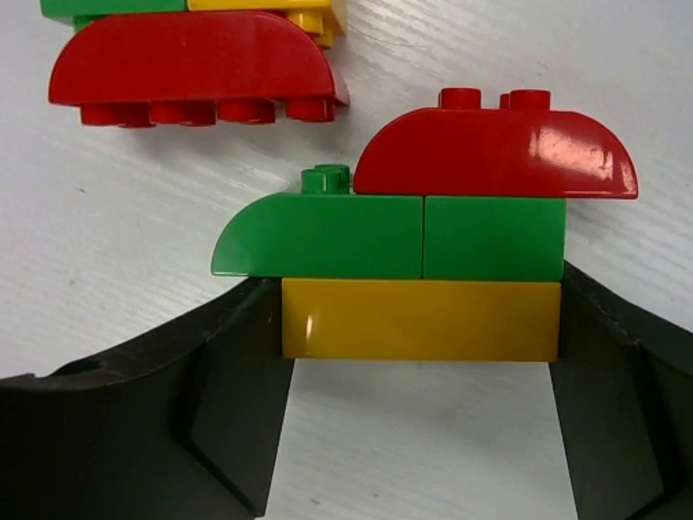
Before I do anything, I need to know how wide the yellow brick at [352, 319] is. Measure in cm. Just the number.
1.8
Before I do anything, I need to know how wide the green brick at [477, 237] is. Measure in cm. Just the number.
1.8
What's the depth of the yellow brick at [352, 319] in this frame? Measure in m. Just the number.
0.121
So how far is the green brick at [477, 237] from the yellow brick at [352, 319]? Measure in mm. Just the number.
34
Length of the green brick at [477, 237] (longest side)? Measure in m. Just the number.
0.030
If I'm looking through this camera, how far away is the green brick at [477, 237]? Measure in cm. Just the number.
11.9
